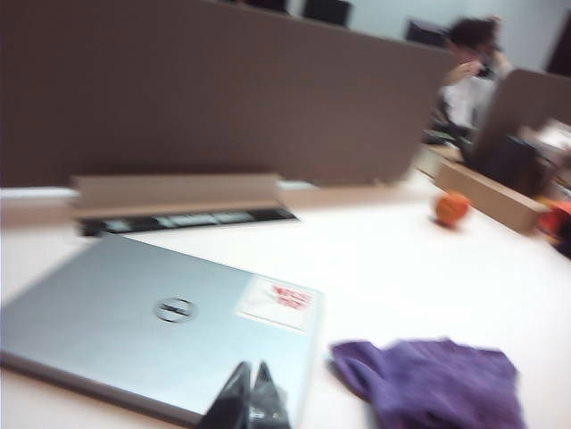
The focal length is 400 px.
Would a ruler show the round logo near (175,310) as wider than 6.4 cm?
nope
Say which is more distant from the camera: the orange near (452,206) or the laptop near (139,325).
orange
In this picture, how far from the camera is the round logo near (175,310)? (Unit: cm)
46.5
